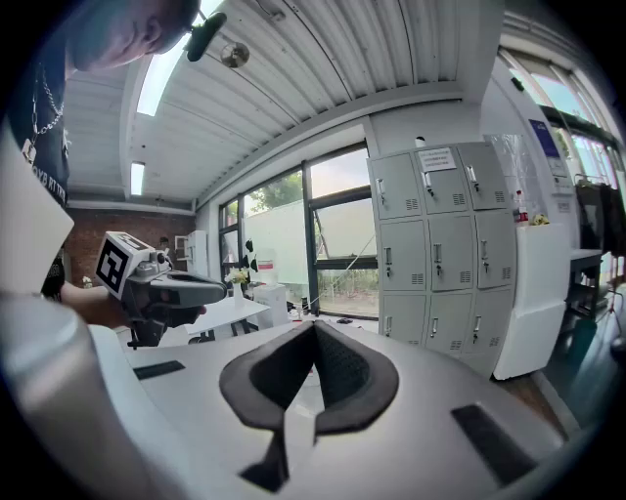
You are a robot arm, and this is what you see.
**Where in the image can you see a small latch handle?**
(388, 260)

